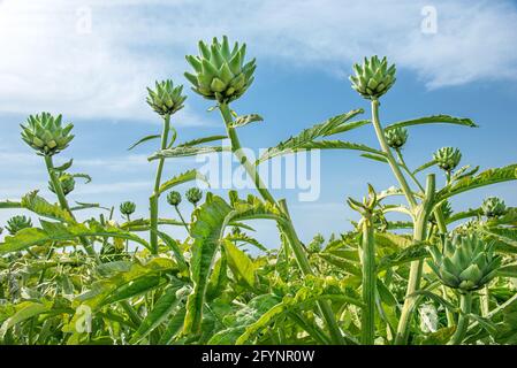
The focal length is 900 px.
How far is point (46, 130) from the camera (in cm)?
175.1
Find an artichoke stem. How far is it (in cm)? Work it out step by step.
Position in the image: (283, 225)
Endpoints: (219, 104), (343, 343)
Apparent size = sqrt((343 - 219)**2 + (343 - 104)**2) = 269 px
Real size ~ 39.5 cm
Depth = focal length * real size / apparent size = 900 * 39.5 / 269 = 132.2 cm
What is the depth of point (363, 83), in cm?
166.8
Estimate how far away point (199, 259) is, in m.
1.208
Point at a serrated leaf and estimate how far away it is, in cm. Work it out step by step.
Position in the image: (204, 254)
Endpoints: (189, 332), (214, 196)
Apparent size = sqrt((214 - 189)**2 + (332 - 196)**2) = 138 px
Real size ~ 18.9 cm
Depth = focal length * real size / apparent size = 900 * 18.9 / 138 = 123.3 cm
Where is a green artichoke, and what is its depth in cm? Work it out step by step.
Position in the image: (465, 262)
Endpoints: (428, 262), (500, 262)
Apparent size = 500 - 428 = 72 px
Real size ~ 10.2 cm
Depth = focal length * real size / apparent size = 900 * 10.2 / 72 = 127.5 cm
